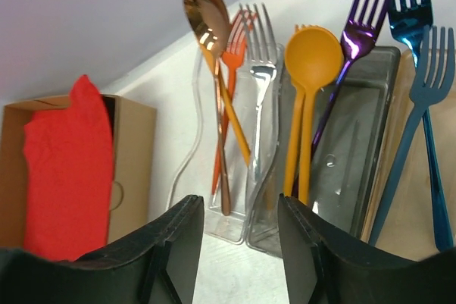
<question>If a perception system reported the purple fork located at [359, 36]'s side relative to the gripper in the camera view without error, which side would it report, left or right?</question>
<answer>right</answer>
<question>If the gripper swept sideways toward the blue fork located at [407, 21], which of its sides, right or left, would the gripper reach last, as seen from the camera?</question>
<answer>right</answer>
<question>Suppose the purple fork located at [359, 36] is to be moved into the orange fork located at [232, 57]'s column of the photo. Is the needed shift toward the left?</question>
<answer>yes</answer>
<question>If the gripper moved a little to the left in this view, would it get closer to the blue fork located at [407, 21]?</question>
<answer>no</answer>
